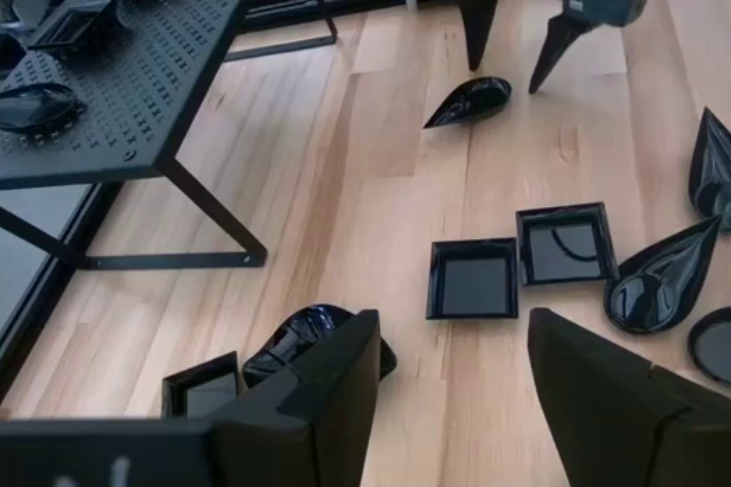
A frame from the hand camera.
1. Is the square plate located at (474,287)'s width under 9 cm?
Yes.
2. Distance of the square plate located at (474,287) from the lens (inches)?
~12.7 in.
